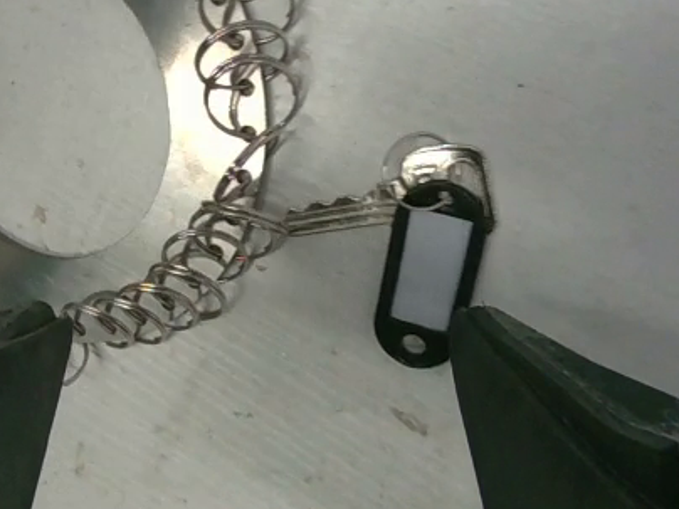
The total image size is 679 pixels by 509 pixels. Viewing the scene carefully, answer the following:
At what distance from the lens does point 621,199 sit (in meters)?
0.164

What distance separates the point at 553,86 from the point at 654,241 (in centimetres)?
4.0

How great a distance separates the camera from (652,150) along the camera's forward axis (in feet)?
0.522

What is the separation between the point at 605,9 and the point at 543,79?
0.060 ft

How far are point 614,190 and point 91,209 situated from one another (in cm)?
13.7

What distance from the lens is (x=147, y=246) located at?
0.666 feet

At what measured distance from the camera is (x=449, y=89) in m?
0.167

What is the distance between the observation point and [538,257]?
17.3 cm

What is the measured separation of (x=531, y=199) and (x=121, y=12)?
0.113m

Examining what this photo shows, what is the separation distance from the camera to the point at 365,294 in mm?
189

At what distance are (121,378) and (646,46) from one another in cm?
16.7

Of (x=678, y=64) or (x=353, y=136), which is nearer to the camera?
(x=678, y=64)

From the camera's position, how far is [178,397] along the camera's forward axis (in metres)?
0.217

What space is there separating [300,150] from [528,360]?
92 mm

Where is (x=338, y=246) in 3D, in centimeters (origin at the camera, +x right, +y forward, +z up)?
(-0.1, 18.6, 0.2)

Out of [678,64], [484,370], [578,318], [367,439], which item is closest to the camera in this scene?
[484,370]

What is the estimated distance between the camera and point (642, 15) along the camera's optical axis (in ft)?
0.498

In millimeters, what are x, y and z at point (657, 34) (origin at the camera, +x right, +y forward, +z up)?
(64, 152, 45)

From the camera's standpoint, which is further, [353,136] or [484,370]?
[353,136]

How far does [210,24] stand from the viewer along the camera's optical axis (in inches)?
6.99

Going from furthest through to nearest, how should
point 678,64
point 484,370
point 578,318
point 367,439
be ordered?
point 367,439 > point 578,318 > point 678,64 > point 484,370

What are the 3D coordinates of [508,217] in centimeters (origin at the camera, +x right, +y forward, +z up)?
(3.8, 17.2, 0.9)

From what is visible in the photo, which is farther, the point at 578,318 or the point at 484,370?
the point at 578,318
